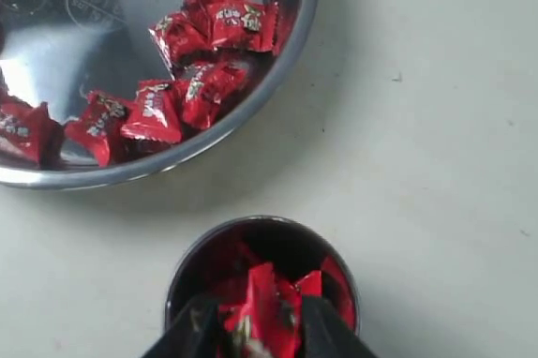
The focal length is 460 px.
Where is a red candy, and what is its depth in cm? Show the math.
Position in the image: (97, 130)
Edges: (89, 150), (125, 102)
Span in the image = √((125 - 89)² + (150 - 102)²) = 60 px
Real span ≈ 2.9 cm
Distance = focal length × real span / span in the image = 460 × 2.9 / 60 = 22.2 cm
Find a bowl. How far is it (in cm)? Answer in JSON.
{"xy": [281, 241], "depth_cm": 17.1}
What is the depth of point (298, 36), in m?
0.215
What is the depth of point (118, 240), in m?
0.229
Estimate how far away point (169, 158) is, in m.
0.192
